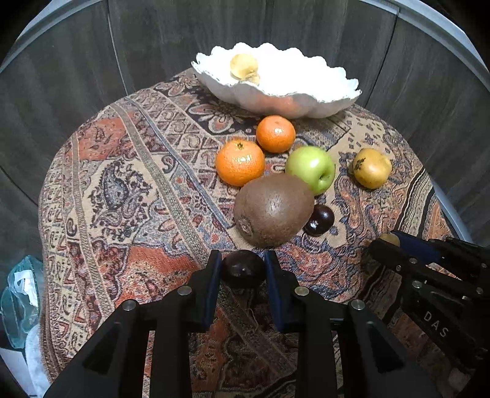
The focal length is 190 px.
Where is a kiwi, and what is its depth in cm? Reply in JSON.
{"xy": [274, 205], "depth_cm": 12.4}
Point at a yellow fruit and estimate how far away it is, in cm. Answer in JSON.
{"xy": [371, 167], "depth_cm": 16.8}
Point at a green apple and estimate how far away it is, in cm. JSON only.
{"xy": [312, 163], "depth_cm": 15.3}
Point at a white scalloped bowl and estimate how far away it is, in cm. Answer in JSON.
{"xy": [296, 86], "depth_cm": 30.9}
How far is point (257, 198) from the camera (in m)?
0.127
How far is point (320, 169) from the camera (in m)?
0.153
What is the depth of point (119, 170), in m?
0.189
